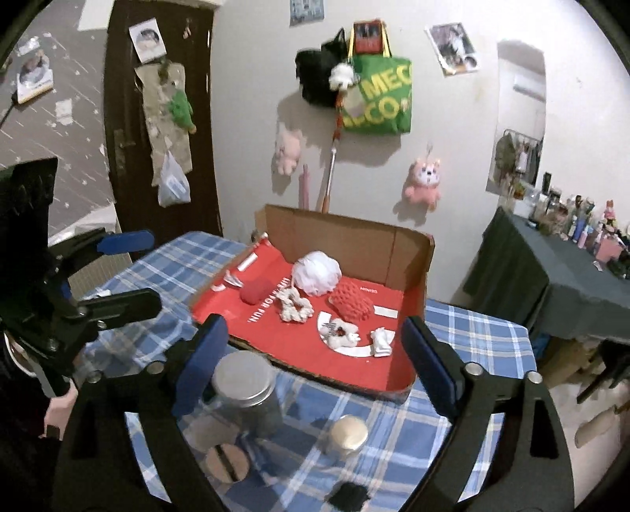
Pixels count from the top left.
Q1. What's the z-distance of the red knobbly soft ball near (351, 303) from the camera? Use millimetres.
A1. It's about 397 mm away.

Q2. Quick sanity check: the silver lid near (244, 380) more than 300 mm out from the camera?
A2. No.

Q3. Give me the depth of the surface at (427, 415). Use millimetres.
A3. Maybe 253 mm.

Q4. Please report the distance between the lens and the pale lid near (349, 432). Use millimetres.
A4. 187 mm from the camera.

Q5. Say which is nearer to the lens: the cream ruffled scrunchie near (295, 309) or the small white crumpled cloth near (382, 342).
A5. The closer one is the small white crumpled cloth.

